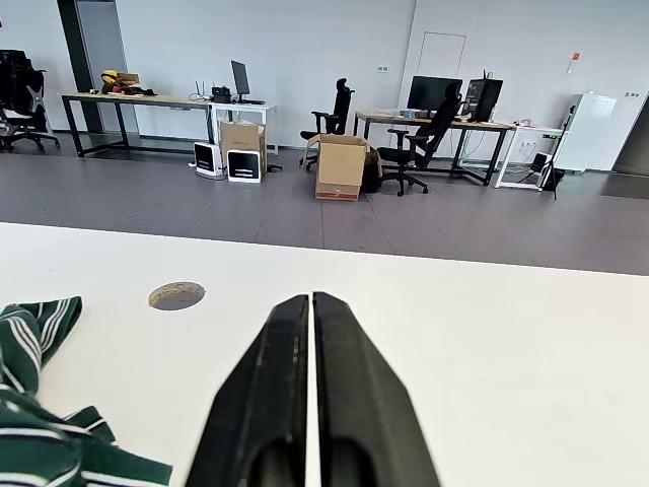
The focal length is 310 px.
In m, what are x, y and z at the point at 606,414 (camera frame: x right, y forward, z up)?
(0.241, 0.256, -0.126)

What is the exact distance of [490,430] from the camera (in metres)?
0.24

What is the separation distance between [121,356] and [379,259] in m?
0.33

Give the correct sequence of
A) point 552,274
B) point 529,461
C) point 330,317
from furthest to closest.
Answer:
point 552,274
point 529,461
point 330,317

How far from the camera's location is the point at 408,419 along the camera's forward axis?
57mm

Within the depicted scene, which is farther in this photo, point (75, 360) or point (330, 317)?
point (75, 360)

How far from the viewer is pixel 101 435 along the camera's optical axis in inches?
7.79

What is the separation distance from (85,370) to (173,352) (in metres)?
0.07

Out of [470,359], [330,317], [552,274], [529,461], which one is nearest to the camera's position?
[330,317]

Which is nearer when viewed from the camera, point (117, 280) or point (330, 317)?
point (330, 317)

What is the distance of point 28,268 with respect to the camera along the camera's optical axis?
14.37 inches

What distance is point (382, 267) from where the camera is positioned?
43.2cm

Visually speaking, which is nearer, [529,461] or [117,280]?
[529,461]

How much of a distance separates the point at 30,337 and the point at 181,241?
0.22 m

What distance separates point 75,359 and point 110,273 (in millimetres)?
145

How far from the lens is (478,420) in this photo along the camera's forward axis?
0.24 meters

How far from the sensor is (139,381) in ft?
0.80

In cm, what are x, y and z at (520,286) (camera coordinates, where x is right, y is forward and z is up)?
(26.8, 41.6, -3.0)

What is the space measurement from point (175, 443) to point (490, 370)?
10.53 inches

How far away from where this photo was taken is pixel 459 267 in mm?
442

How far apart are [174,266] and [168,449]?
24.8 centimetres

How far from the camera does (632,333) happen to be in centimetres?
35.6

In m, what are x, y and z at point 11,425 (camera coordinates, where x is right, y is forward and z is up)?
(-0.182, 0.174, -0.094)
